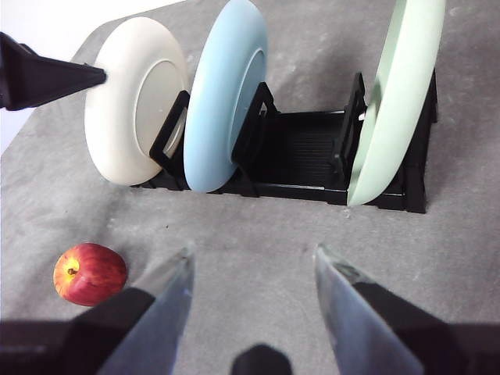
Operator: What left/right and up/down correction puts the apple @ (x=89, y=271) dead ahead of the jaws?
Robot: left: 18.3cm / down: 15.6cm
Operator: How far am I from the light blue plate @ (x=231, y=66), measured at the fingertips?
Robot: approx. 19.7cm
Operator: What's the approach-axis offset to the apple @ (x=89, y=271) from the fingertips?
Robot: approx. 21.5cm
